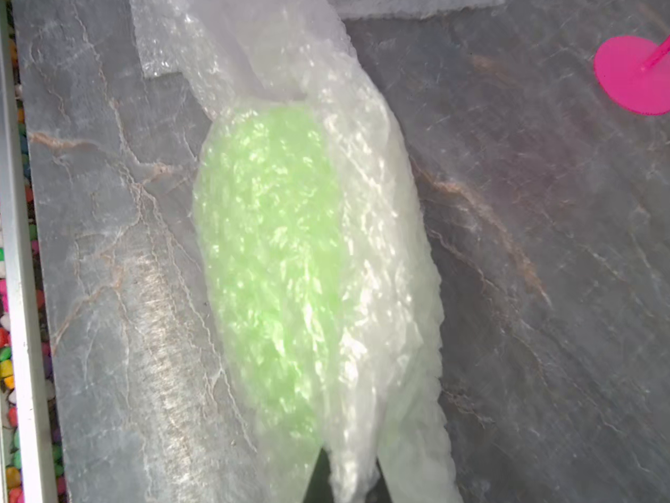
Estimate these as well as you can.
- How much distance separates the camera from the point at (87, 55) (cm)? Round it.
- Estimated at 28 cm.
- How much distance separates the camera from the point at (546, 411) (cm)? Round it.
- Estimated at 21 cm.
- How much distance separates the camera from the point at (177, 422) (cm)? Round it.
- Estimated at 20 cm.
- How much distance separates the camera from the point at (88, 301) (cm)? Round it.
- Estimated at 22 cm.
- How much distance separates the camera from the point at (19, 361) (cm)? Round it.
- Estimated at 21 cm.
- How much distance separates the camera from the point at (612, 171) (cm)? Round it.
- Estimated at 26 cm.
